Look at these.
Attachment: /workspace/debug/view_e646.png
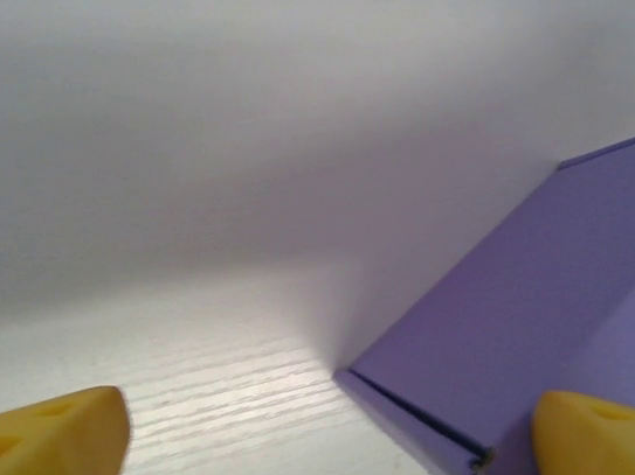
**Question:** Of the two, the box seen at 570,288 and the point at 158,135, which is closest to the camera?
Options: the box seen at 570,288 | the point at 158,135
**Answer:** the box seen at 570,288

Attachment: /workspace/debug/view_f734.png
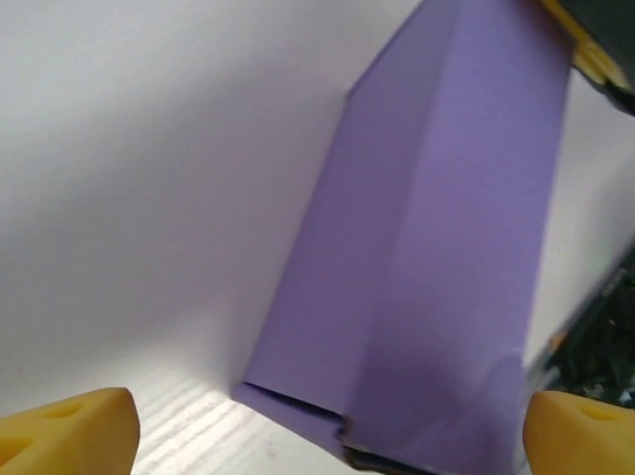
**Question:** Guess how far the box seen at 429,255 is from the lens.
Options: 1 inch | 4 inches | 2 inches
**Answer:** 4 inches

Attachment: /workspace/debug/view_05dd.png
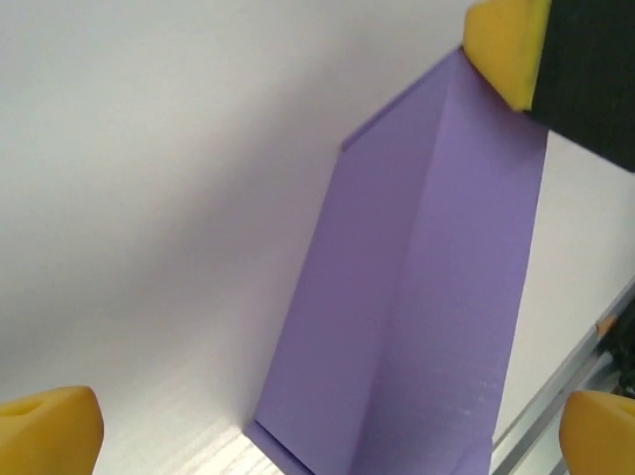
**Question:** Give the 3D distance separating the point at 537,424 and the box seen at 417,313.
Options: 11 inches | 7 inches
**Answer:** 7 inches

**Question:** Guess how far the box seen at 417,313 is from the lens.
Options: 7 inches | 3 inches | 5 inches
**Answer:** 5 inches

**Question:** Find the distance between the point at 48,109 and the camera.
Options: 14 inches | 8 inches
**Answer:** 8 inches

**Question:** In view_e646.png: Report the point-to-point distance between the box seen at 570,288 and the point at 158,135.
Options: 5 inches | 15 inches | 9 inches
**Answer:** 5 inches

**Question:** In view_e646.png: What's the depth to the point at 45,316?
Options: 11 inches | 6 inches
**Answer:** 6 inches

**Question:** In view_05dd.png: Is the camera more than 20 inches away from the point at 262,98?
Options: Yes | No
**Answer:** No

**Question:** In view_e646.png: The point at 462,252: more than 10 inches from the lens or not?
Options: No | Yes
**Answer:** No

